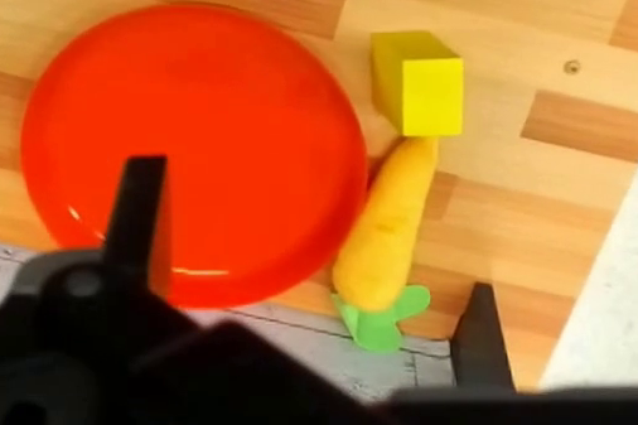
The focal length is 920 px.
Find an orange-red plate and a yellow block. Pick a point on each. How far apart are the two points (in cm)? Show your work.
Orange-red plate: pixel (204, 121), depth ≈ 49.5 cm
Yellow block: pixel (430, 92), depth ≈ 43.7 cm
Offset in the image plane ≈ 11.2 cm
Depth offset = 49.5 − 43.7 = 5.8 cm
Total distance = √(offset in the image plane² + depth offset²) = √(11.2² + 5.8²) = 12.6 cm
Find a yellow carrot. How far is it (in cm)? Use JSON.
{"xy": [392, 223], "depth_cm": 49.0}
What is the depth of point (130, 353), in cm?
9.7
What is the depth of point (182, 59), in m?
0.479
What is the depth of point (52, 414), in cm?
11.6
